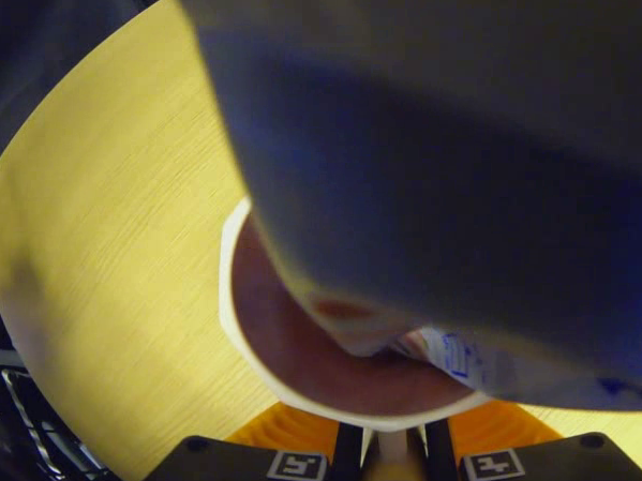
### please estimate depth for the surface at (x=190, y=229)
21.4 centimeters.

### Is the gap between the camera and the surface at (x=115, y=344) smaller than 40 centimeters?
Yes.

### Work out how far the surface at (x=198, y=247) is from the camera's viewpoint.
21.0 centimeters.

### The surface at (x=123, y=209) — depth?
23.3 centimeters.

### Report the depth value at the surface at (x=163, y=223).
22.0 centimeters.

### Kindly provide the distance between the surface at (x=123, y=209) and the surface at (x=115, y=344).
11.2 centimeters.

